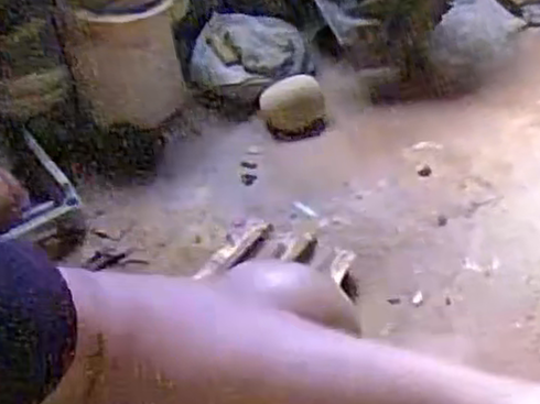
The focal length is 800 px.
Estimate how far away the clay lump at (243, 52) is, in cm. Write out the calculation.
Endpoints: (189, 62), (313, 62)
True size ≈ 22.2 cm
Size in pixels = 313 − 189 = 124 px
Depth = focal length × true size / size in pixels = 800 × 22.2 / 124 = 143.2 cm
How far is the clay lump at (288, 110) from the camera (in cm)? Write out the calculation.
Endpoints: (258, 109), (326, 109)
True size ≈ 11.6 cm
Size in pixels = 326 − 258 = 68 px
Depth = focal length × true size / size in pixels = 800 × 11.6 / 68 = 136.5 cm
